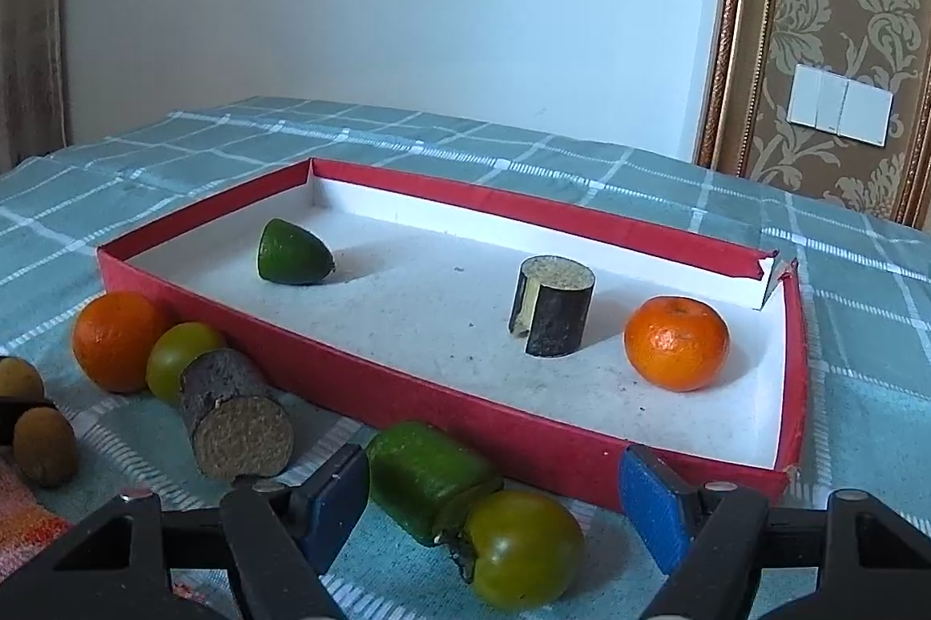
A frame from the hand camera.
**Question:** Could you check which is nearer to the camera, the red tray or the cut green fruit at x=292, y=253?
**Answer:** the red tray

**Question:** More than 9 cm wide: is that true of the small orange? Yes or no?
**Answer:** no

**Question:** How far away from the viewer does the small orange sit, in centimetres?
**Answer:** 23.5 cm

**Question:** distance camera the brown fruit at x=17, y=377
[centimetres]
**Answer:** 17.4 cm

